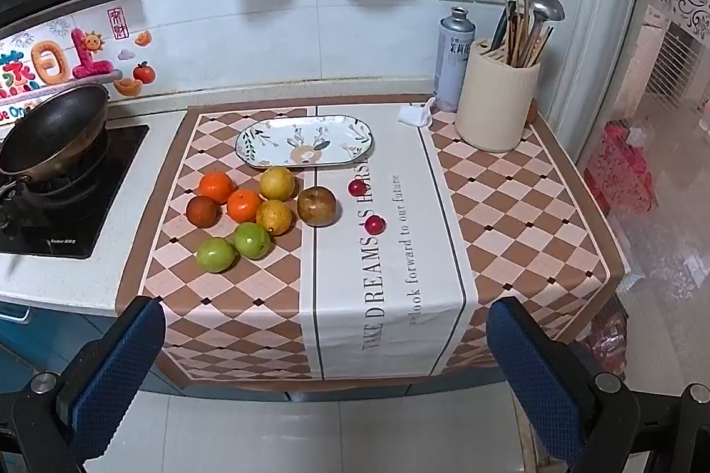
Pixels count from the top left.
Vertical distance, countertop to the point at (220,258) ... 0.029 m
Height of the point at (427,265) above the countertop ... 0.000 m
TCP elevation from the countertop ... 0.392 m
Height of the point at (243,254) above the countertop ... 0.018 m
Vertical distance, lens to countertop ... 0.510 m
